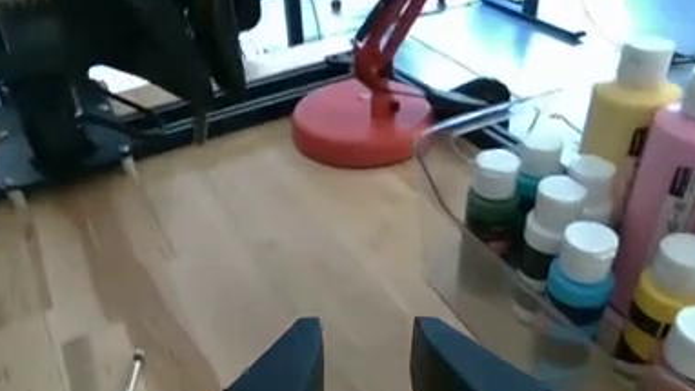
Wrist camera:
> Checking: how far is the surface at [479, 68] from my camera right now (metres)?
Close to 2.78 metres.
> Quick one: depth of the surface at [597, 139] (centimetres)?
Roughly 38 centimetres from the viewpoint.
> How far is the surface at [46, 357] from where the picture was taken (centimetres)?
Estimated at 39 centimetres.
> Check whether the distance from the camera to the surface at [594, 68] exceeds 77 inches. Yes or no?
Yes
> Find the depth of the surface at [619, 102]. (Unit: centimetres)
Close to 36 centimetres.
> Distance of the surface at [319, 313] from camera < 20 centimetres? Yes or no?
No
